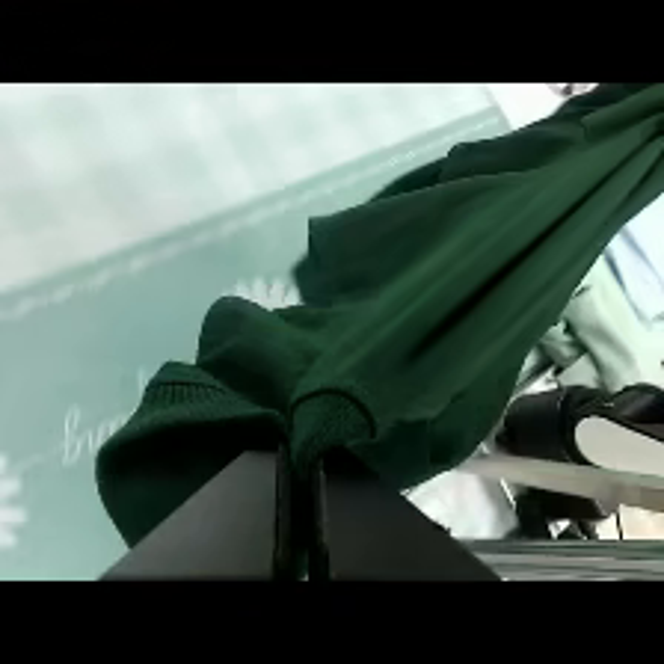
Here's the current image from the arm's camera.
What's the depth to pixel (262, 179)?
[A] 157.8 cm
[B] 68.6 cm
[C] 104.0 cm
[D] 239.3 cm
[B]
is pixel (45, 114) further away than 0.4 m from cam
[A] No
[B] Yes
[B]
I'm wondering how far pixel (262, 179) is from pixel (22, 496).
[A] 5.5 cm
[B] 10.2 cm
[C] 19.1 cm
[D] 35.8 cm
[D]
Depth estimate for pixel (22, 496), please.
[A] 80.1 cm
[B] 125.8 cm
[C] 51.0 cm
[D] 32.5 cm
[C]
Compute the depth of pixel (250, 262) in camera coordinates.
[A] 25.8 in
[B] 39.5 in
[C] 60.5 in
[A]
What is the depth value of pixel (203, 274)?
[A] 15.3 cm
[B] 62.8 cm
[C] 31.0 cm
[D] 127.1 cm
[B]
